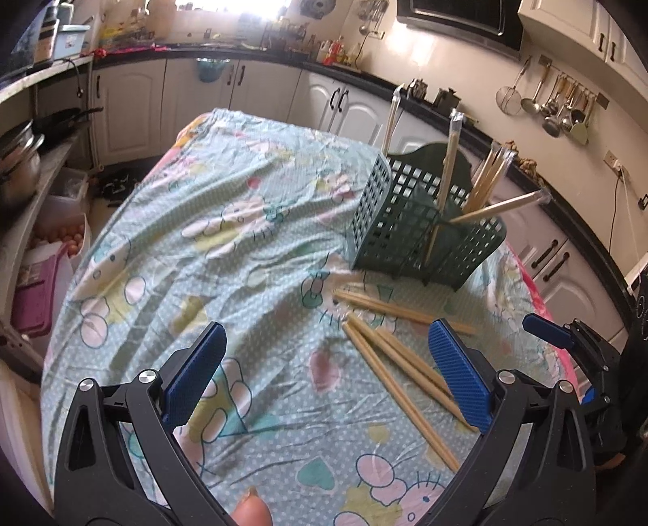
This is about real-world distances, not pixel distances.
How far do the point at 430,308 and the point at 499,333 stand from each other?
13.8cm

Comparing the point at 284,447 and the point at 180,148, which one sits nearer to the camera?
the point at 284,447

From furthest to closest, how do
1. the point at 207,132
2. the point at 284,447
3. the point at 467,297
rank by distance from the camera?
the point at 207,132 > the point at 467,297 > the point at 284,447

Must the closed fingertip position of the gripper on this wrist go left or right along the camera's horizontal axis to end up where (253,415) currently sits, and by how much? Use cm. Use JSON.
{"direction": "left", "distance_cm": 5.0}

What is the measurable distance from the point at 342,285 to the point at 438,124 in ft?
2.619

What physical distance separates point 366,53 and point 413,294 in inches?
78.19

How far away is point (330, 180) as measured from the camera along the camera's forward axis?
422 millimetres

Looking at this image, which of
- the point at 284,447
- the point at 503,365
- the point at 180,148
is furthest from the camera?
the point at 180,148

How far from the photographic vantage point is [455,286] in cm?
32.1

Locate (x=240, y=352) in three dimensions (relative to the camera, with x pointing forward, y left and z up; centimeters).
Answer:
(17.5, 6.4, -7.2)

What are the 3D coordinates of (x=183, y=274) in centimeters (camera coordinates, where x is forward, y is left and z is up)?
(21.0, 13.2, -1.5)

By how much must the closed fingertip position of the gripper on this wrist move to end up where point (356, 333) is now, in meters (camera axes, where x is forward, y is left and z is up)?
(0.092, -0.030, -0.035)

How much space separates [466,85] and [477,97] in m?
0.102

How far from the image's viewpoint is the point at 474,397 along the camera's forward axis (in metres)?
0.065

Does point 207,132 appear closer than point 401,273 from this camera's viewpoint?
No

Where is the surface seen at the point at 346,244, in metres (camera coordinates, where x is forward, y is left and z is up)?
(0.320, -0.030, 0.018)

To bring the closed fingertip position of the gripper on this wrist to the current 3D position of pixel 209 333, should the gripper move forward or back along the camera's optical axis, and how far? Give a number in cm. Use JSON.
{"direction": "back", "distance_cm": 3.3}

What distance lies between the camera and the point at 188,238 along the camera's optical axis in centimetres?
24.1

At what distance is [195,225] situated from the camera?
256 millimetres

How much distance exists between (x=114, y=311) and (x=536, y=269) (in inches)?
38.21

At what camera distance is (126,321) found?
0.157m

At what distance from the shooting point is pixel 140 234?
21.1 cm

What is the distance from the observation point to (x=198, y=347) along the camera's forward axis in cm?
8.7

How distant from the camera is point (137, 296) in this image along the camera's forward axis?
0.580 feet

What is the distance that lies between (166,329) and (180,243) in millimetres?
100

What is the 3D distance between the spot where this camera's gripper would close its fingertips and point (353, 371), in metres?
0.096

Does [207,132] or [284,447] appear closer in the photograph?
[284,447]
